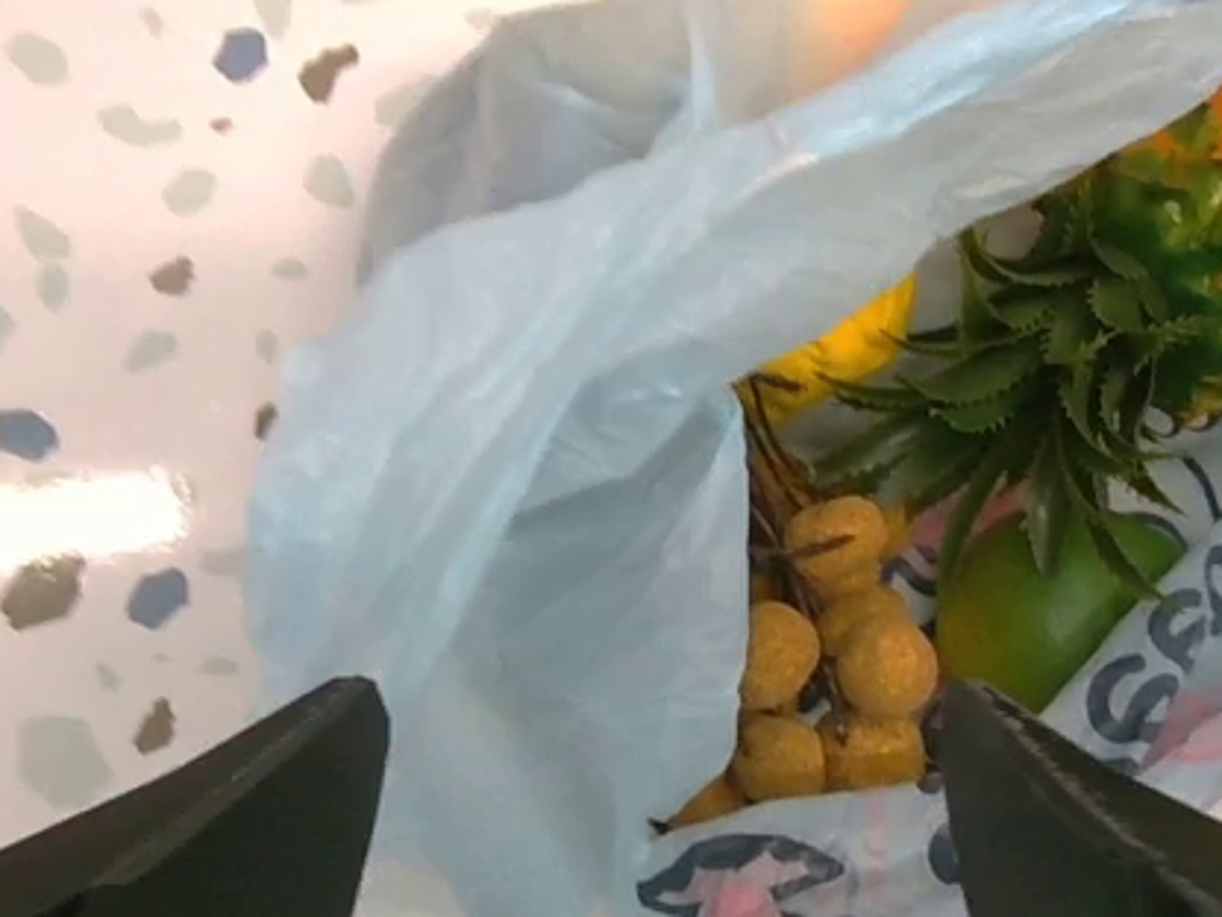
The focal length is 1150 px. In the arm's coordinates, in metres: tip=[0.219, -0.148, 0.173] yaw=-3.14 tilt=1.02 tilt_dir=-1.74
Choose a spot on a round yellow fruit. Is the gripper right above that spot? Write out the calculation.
Round yellow fruit: pixel (782, 645)
Where the gripper would land: (572, 700)
Error right in the picture ≈ 0.050 m
Error up in the picture ≈ 0.012 m
Picture right, in the arm's axes = (cos(yaw), sin(yaw)) = (cos(-3.14), sin(-3.14)) = (-1.000, -0.002)
Picture up, in the arm's axes = (-sin(yaw), cos(yaw)) = (0.002, -1.000)
Move = error right * picture right + error up * picture up = 0.050 * (-1.000, -0.002) + 0.012 * (0.002, -1.000) = (-0.050, -0.012) m
New position = tip + move = (0.219, -0.148) + (-0.050, -0.012) = (0.169, -0.160) m
Length of the move = sqrt((-0.050)^2 + (-0.012)^2) = 0.051 m
Lined up (within 0.02 m)? 0.051 >= 0.02, so no
